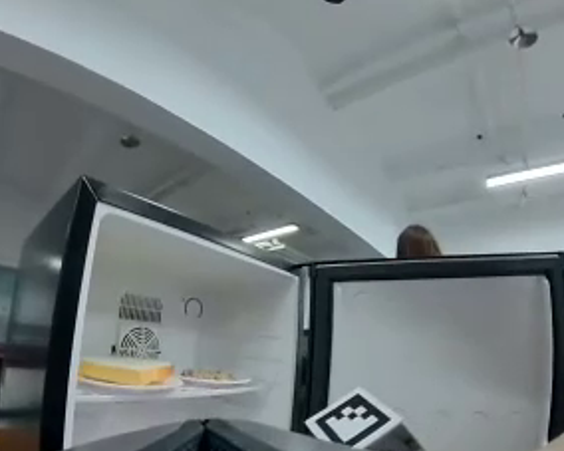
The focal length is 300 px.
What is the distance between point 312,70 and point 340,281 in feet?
9.45

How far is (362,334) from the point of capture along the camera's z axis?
46.2 centimetres

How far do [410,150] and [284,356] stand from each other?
3.88 m

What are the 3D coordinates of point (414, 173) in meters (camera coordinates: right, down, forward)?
(1.831, -0.731, 4.224)

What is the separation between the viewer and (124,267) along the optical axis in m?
0.43

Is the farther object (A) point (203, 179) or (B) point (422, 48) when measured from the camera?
(A) point (203, 179)

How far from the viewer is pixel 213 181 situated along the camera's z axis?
3696 mm

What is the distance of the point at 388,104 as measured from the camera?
3.16 meters

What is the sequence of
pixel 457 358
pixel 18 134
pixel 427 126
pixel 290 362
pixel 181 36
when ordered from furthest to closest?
pixel 427 126, pixel 18 134, pixel 181 36, pixel 290 362, pixel 457 358

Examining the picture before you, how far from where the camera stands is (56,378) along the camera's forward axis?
0.18 metres

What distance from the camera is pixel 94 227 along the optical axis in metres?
0.25

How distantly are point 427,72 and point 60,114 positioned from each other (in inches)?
135.70

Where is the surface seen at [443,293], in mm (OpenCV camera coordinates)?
(251, 95, 447)

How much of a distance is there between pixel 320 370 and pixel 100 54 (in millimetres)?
1526

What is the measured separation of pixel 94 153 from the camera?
2.85 metres

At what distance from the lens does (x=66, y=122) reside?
2362mm

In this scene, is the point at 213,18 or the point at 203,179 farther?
the point at 203,179

